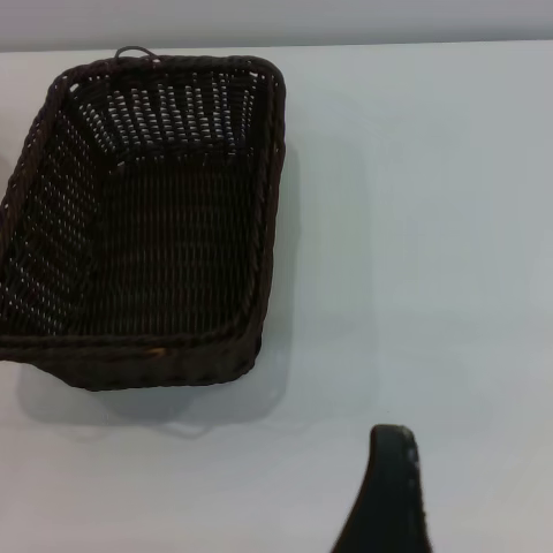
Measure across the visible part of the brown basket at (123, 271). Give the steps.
Actual size ~ 19.8 cm
Edges: (2, 205), (273, 234)
Size in pixels = sqrt((273 - 2)**2 + (234 - 205)**2) = 273 px
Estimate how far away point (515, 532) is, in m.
0.463
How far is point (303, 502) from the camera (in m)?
0.474
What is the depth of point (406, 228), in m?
0.602
